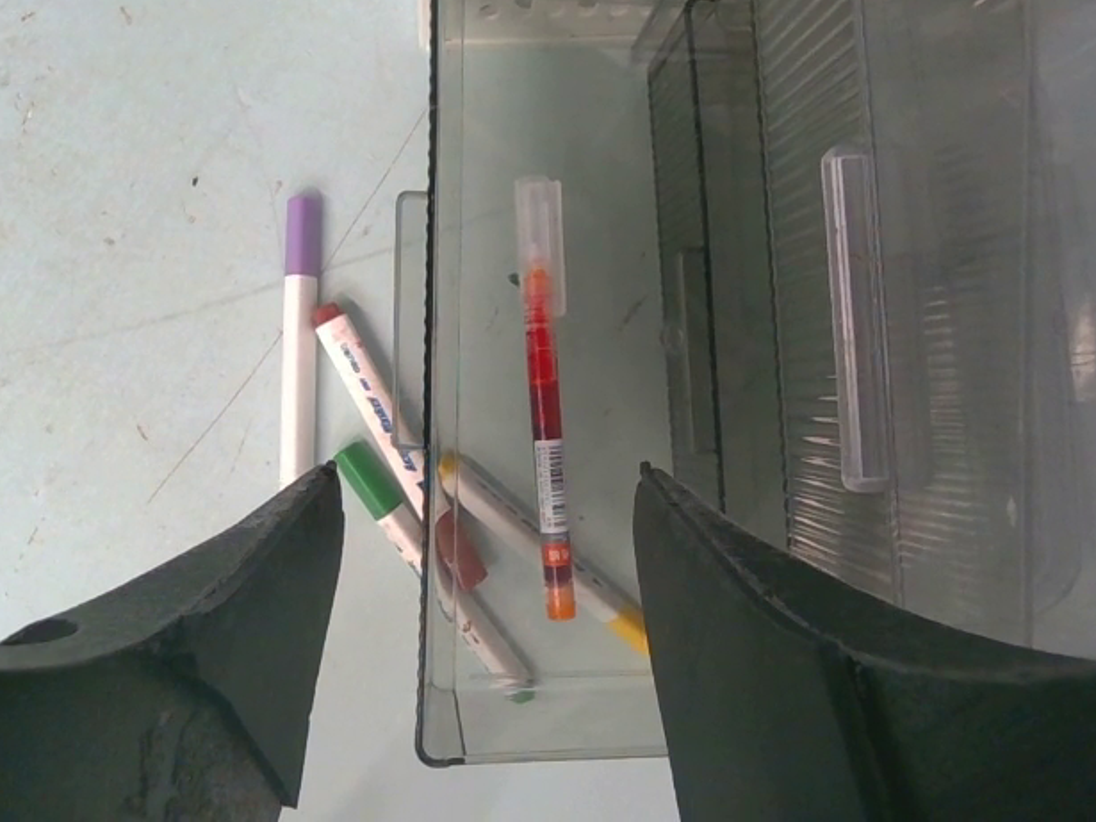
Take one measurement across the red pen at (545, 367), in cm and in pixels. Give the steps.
Actual span: about 14.1 cm
Edges: (537, 177), (557, 618)
Span in pixels = sqrt((557 - 537)^2 + (618 - 177)^2) = 441 px
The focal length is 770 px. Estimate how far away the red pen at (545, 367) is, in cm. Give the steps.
Depth = focal length * actual span / span in pixels = 770 * 14.1 / 441 = 24.6 cm
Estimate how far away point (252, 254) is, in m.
0.303
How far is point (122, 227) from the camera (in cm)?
30.0
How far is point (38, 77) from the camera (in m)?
0.298
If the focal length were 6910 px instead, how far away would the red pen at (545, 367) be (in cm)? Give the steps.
Depth = focal length * actual span / span in pixels = 6910 * 14.1 / 441 = 220.9 cm
